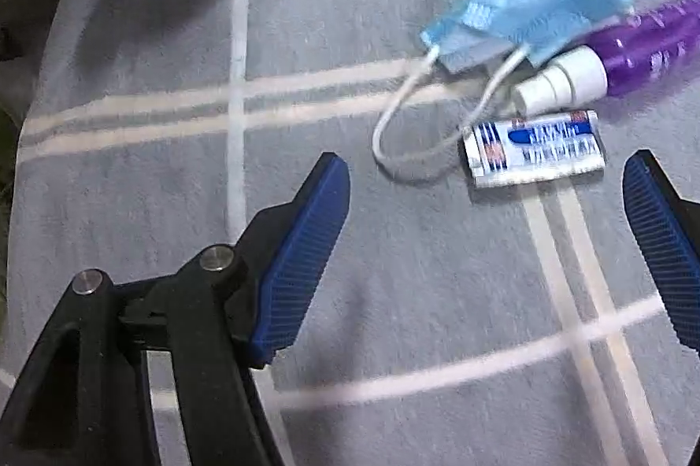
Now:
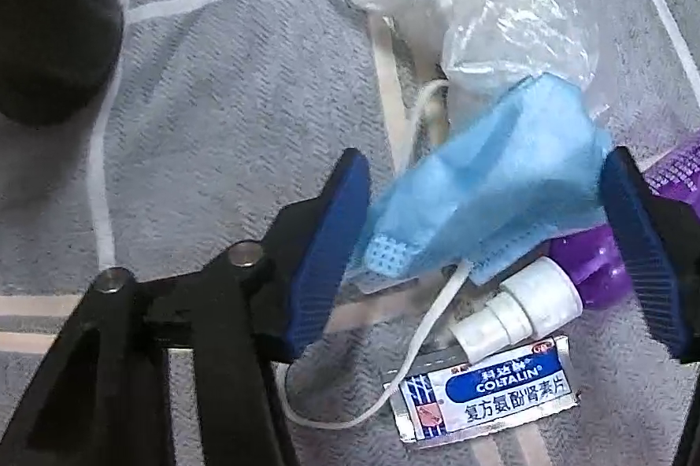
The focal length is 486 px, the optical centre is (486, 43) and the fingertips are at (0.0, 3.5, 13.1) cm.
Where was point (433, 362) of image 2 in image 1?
[499, 111]
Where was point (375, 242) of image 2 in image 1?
[469, 8]
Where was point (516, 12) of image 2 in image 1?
out of view
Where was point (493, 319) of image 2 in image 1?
[544, 79]
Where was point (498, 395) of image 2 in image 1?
[546, 146]
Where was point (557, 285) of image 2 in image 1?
[591, 61]
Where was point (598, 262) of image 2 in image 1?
[621, 57]
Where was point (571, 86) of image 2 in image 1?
out of view
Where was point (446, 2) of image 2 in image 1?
out of view
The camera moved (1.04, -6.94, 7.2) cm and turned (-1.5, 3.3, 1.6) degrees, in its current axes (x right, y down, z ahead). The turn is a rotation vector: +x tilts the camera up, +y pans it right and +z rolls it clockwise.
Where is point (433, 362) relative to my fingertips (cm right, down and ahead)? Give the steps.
In image 1: (499, 111)
Lens distortion: too large to triangulate
Depth by eye ≈ 12.0 cm
Right of the camera ≈ -1.6 cm
Down from the camera ≈ 9.4 cm
From the fingertips = (right, down, depth) - fingertips = (-1.6, 9.4, 12.0) - (0.0, 3.5, 13.1) = (-1.6, 5.9, -1.1) cm
Between the fingers? no
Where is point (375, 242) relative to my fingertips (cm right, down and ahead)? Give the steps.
In image 1: (469, 8)
Lens distortion: noticeable, but triangulation still works here
Without the rotation = (469, 8) rotated by (1.5, -3.3, -1.6) degrees = (440, -4)
Disparity in y = -4 - 242 = -246 px
Pixels from centre = -4 - 43 = -47 px
Depth = (focal length · move down - pixels from centre · move ahead) / disparity = (486 · (-6.94) - (-47) · 7.2) / (-246) = (-3372.84 - (-338.4)) / (-246) = -3034.44 / (-246) = 12.3 cm
Right of the camera ≈ -3.0 cm
Down from the camera ≈ 5.5 cm
From the fingertips = (right, down, depth) - fingertips = (-3.0, 5.5, 12.3) - (0.0, 3.5, 13.1) = (-3.0, 2.0, -0.8) cm
Between the fingers? maybe
